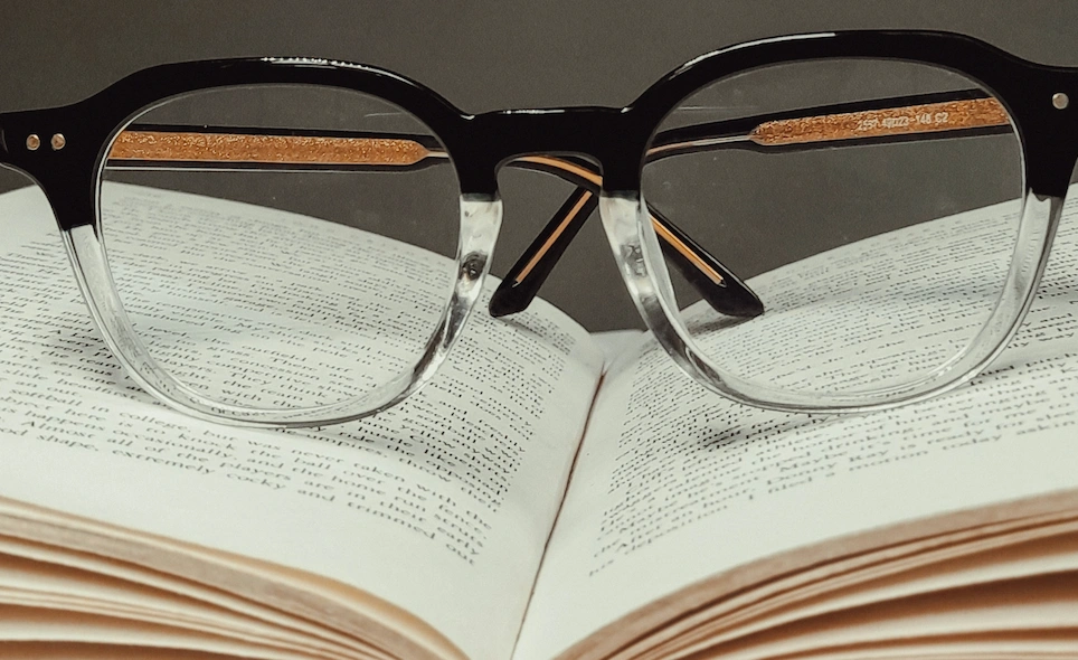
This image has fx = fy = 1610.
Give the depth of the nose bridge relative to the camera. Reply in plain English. Roughly 0.181 meters from the viewpoint.
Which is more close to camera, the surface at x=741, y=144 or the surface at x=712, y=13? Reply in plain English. The surface at x=741, y=144 is the nearer one.
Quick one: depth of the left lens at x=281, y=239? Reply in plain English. It's about 0.229 meters away.
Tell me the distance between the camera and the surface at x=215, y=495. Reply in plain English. It's about 0.160 meters away.
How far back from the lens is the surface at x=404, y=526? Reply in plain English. The depth is 0.162 meters.
